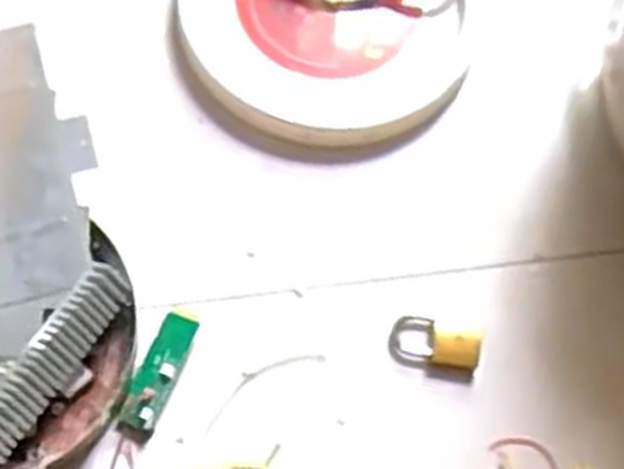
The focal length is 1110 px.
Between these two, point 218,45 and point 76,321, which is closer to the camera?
point 76,321

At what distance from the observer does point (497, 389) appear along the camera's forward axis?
2.405 ft

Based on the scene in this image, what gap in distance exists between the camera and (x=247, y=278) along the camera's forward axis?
2.473ft

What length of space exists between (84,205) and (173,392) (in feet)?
0.453

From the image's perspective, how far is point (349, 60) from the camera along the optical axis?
814mm

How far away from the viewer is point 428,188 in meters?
0.790

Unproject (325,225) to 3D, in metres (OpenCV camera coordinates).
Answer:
(0.010, -0.006, 0.774)

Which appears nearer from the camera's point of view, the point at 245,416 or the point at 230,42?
the point at 245,416

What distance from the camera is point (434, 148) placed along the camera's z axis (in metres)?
0.802

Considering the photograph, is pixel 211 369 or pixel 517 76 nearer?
pixel 211 369

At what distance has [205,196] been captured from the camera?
76.3 centimetres

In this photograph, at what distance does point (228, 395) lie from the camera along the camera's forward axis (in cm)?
72.1

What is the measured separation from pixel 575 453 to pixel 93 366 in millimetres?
317

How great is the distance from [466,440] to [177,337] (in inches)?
7.87

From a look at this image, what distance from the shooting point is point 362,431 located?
0.718 m

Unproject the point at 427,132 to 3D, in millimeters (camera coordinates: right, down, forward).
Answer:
(83, -73, 808)

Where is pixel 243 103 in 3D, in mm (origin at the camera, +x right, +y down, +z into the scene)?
(-49, -92, 781)

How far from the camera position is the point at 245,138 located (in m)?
0.782

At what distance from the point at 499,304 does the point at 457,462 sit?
0.362 ft

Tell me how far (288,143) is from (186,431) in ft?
0.707

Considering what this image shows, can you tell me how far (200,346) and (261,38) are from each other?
0.234m
